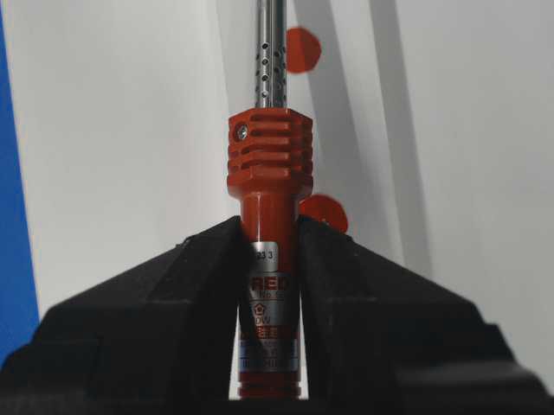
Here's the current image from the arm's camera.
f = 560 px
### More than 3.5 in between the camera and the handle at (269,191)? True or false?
True

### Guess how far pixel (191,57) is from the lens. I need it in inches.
8.8 in

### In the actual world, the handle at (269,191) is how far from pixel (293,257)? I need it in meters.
0.019 m

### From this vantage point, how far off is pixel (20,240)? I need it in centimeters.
22.5 cm

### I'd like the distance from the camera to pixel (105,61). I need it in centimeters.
22.5 cm

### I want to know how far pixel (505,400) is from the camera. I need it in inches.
2.5 in

